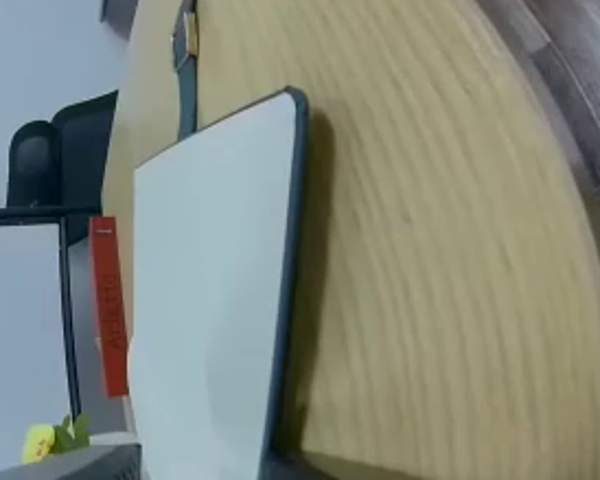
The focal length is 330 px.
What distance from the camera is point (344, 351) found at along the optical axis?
0.286 feet

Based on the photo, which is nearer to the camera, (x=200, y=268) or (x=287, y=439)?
(x=287, y=439)

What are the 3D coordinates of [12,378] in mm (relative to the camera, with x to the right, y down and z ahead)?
(-543, 261, 444)

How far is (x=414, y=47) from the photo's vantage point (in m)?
0.07

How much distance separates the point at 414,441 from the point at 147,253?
0.657ft

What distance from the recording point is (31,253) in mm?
549

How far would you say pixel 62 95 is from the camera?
1.00 m

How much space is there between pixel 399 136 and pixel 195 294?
4.09 inches

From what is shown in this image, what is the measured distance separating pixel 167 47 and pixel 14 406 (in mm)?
674

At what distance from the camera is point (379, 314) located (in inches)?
3.10

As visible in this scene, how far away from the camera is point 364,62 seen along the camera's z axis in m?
0.08

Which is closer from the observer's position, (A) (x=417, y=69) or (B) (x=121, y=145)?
(A) (x=417, y=69)

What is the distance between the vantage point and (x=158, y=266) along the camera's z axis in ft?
0.64

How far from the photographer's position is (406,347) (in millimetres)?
73

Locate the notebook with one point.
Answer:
(211, 316)

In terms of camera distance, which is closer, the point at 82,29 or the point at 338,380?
the point at 338,380

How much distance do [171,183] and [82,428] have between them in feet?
1.16

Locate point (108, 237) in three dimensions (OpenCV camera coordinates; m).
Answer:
(-0.261, -0.009, 0.408)
